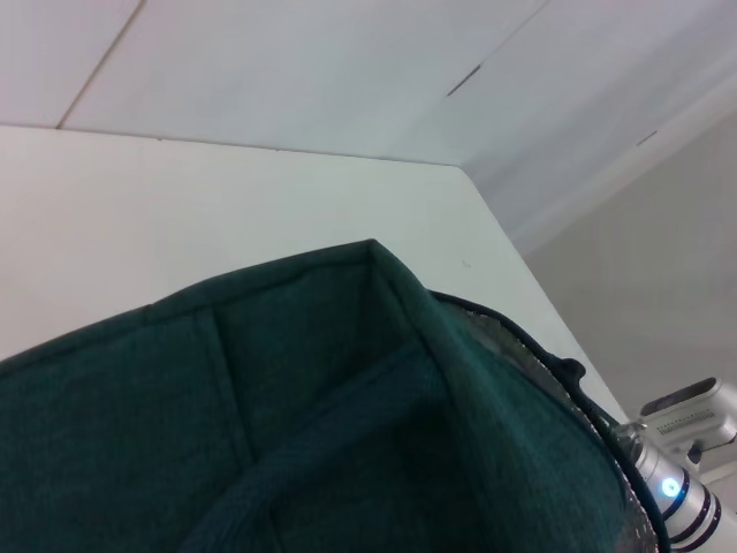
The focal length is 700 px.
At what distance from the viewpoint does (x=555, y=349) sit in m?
0.82

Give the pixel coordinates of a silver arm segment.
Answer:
(679, 485)

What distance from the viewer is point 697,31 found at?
873 mm

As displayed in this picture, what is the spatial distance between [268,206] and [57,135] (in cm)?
17.4

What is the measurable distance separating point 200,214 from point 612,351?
123.5cm

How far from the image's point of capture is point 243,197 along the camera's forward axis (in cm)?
56.6

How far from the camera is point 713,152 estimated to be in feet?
4.57

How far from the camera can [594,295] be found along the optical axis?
60.79 inches

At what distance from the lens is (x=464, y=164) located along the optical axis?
2.997ft

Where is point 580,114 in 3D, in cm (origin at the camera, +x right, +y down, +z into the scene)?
(29.4, -22.1, 94.8)

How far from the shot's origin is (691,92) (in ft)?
3.64

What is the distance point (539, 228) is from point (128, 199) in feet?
3.71

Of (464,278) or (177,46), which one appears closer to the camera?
(177,46)

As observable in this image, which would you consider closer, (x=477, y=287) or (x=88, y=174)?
(x=88, y=174)

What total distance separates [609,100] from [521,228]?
1.500ft

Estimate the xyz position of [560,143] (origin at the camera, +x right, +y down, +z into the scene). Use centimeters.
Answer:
(28.6, -19.6, 101.7)

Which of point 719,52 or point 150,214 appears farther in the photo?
point 719,52

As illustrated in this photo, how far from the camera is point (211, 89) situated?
1.659 ft
